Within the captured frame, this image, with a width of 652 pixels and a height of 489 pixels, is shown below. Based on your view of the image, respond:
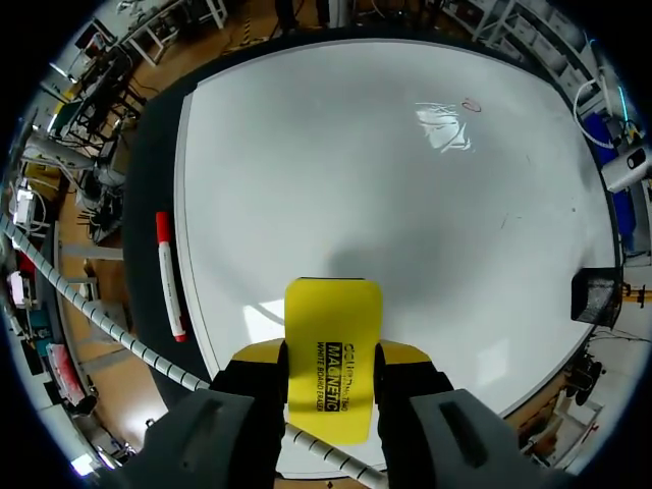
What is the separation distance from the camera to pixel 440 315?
0.173 meters

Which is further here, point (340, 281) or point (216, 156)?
point (216, 156)

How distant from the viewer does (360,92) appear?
0.194m

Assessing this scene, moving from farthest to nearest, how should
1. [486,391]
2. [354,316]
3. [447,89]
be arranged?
[447,89] → [486,391] → [354,316]

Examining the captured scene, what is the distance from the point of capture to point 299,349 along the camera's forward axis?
0.092 meters

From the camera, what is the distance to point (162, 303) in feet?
0.617

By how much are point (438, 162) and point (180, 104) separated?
362 mm

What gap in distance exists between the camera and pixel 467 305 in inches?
6.81

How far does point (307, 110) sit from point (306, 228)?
13.1cm

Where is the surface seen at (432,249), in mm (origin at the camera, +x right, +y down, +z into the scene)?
(91, 0, 179)

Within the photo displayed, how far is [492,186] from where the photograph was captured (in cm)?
18.1

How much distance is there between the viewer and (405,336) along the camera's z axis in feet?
0.568

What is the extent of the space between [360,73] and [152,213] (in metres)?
0.309

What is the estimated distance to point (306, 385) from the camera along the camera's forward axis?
89 millimetres

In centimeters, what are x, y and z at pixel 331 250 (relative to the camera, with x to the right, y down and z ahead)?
(0.0, 0.0, 18.2)

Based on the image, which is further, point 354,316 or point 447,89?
point 447,89

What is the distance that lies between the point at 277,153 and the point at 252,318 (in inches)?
6.24

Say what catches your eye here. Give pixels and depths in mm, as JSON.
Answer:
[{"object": "eraser", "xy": [332, 351], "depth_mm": 92}]
